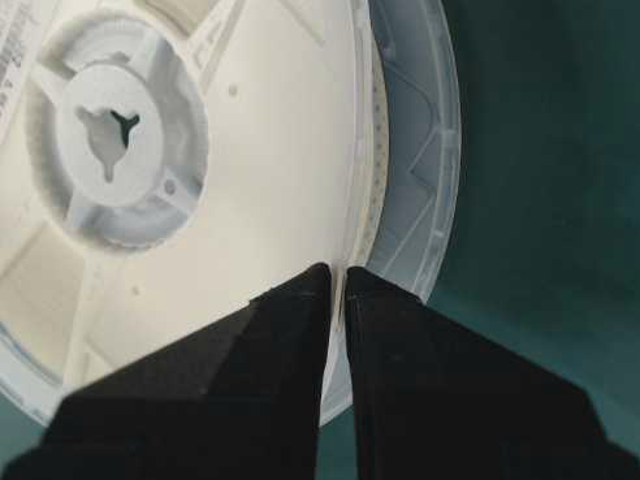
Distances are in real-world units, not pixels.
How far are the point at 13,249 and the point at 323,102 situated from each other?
0.348 ft

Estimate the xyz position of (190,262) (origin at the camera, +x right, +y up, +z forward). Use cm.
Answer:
(-3.2, -0.5, 20.7)

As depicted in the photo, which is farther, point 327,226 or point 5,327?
point 5,327

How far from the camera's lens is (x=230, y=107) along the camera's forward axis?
0.196m

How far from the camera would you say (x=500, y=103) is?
17.0 cm

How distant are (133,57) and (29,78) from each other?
0.035 meters

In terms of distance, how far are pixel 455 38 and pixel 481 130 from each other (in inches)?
0.76

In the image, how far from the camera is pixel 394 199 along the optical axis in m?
0.187

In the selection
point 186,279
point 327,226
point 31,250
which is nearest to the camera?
point 327,226

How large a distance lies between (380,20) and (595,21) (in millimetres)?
46

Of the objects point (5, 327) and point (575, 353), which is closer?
point (575, 353)

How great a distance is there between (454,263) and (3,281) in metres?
0.134

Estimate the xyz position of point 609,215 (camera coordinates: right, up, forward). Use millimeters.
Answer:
(56, 5, 163)

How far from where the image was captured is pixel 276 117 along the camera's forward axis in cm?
19.0

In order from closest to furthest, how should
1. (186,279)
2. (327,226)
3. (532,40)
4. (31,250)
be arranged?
(532,40)
(327,226)
(186,279)
(31,250)

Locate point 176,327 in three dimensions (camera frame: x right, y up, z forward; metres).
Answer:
(-0.036, -0.022, 0.213)

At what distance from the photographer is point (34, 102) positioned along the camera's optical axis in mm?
226

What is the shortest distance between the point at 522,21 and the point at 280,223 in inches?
2.68

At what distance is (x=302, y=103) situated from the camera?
187 millimetres

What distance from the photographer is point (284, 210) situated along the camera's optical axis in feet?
0.630

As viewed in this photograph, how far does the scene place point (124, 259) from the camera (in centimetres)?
21.8

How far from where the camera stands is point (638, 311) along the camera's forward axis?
16.4cm

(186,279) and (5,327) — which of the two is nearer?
(186,279)
